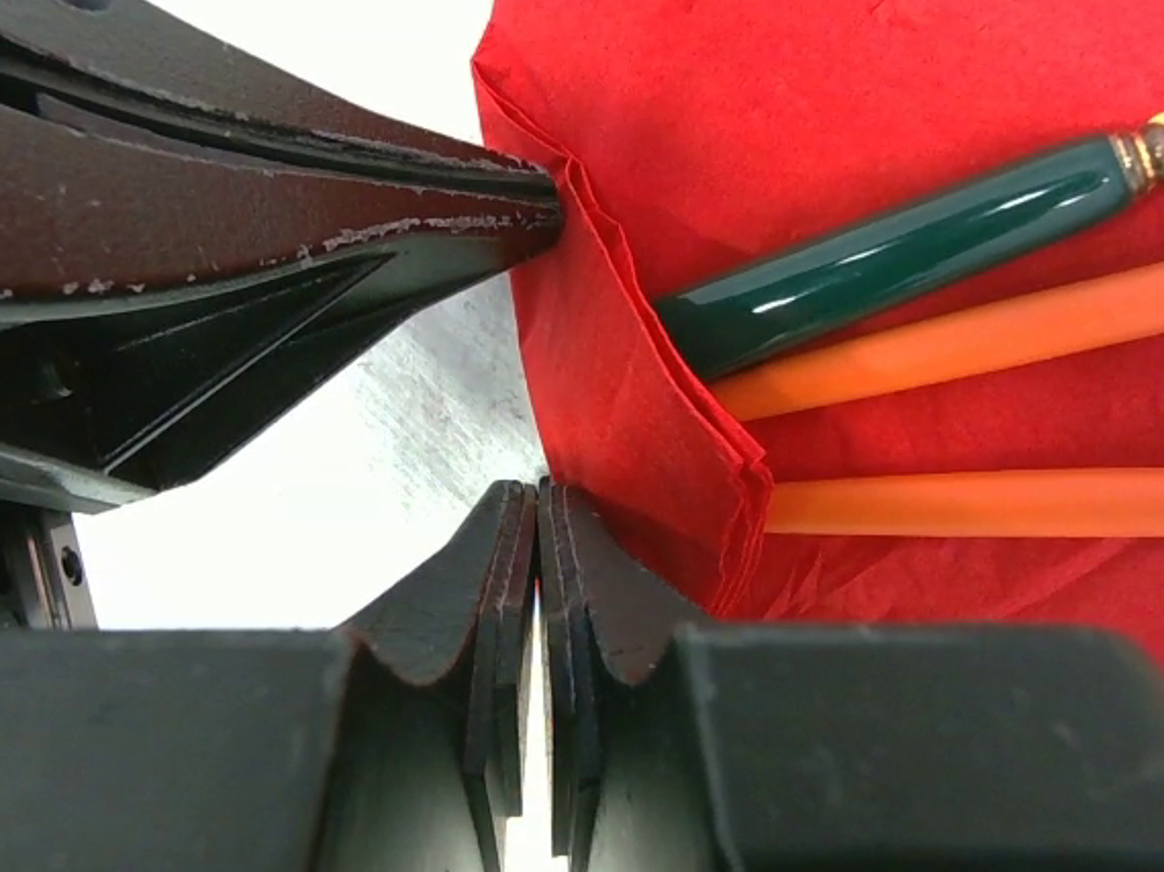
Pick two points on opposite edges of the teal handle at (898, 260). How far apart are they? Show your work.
Physical size ~ 1.2 cm
Edges: (881, 215), (912, 297)
Apparent size = sqrt((912 - 881)**2 + (297 - 215)**2) = 88 px
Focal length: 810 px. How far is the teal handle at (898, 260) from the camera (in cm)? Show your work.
Depth = focal length * physical size / apparent size = 810 * 1.2 / 88 = 11.0 cm
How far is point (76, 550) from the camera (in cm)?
12.2
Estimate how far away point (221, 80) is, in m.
0.09
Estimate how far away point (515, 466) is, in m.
0.16
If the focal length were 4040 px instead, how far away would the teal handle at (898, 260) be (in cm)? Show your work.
Depth = focal length * physical size / apparent size = 4040 * 1.2 / 88 = 55.1 cm
